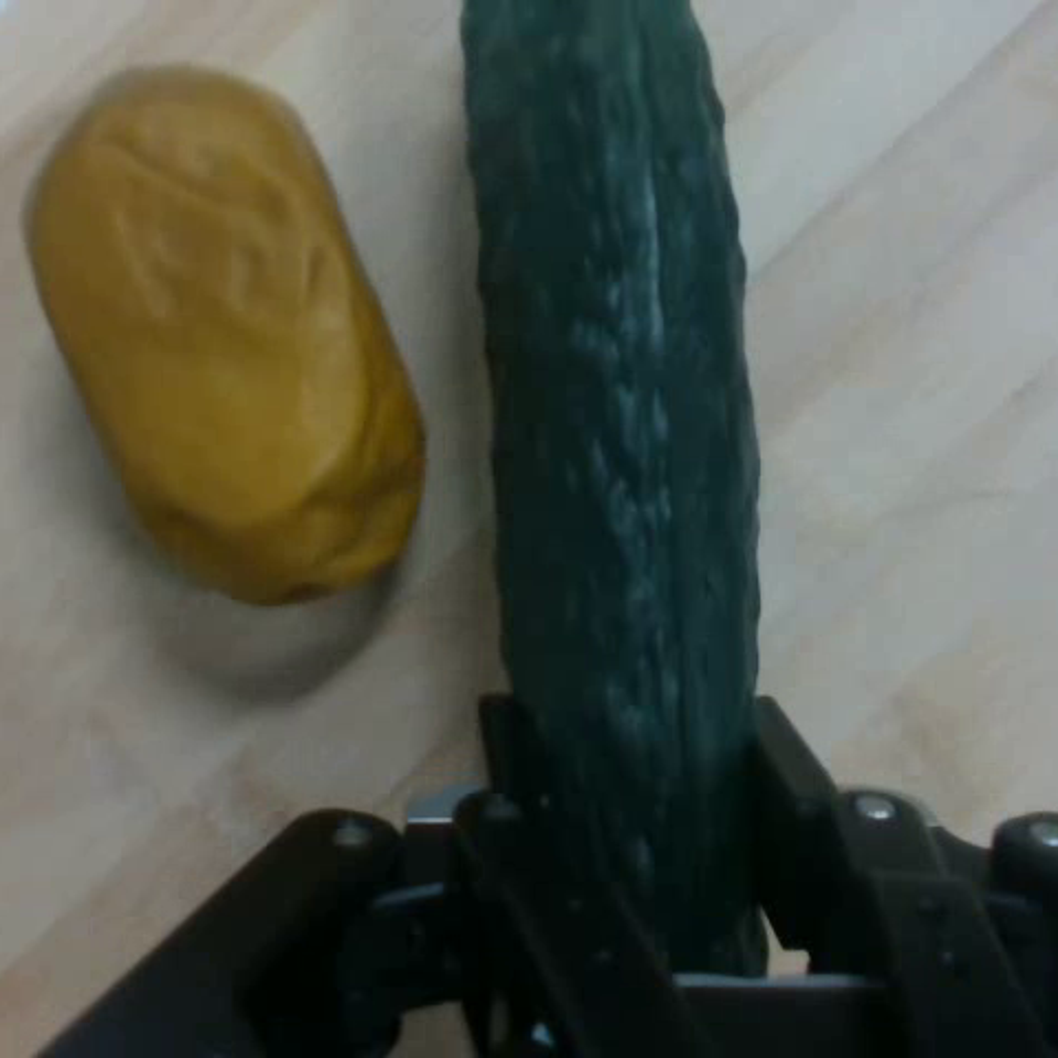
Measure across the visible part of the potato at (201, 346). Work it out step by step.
Physical size ≈ 4.6 cm
Edge pixels: (83, 395), (367, 279)
Size in the image = √((367 - 83)² + (395 - 279)²) = 307 px
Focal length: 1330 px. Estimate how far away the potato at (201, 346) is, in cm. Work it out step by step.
Distance from the camera = focal length · physical size / size in the image = 1330 · 4.6 / 307 = 19.9 cm
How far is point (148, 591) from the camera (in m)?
0.245
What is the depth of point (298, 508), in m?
0.194
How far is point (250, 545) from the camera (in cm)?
19.6
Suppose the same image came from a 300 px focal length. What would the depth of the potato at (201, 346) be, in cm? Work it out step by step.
Distance from the camera = focal length · physical size / size in the image = 300 · 4.6 / 307 = 4.5 cm
